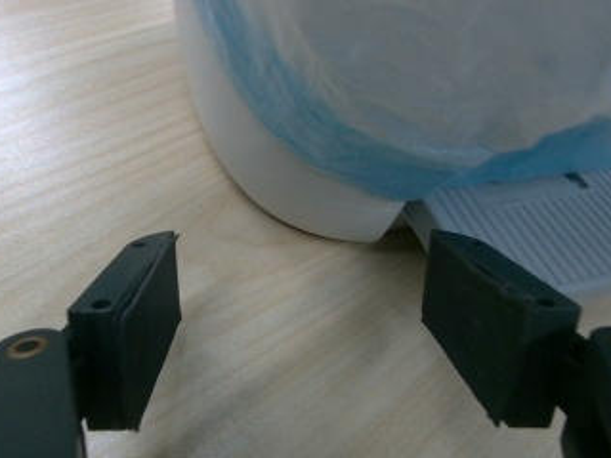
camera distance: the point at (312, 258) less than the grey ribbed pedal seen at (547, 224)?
No
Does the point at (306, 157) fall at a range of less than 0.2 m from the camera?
Yes
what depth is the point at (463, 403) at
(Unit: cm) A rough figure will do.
It's about 12 cm away.
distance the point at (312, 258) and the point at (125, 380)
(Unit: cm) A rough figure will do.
I get 8 cm.
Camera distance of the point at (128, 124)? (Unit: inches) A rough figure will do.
It's roughly 6 in from the lens.
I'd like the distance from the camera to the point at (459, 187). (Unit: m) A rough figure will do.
About 0.11 m.
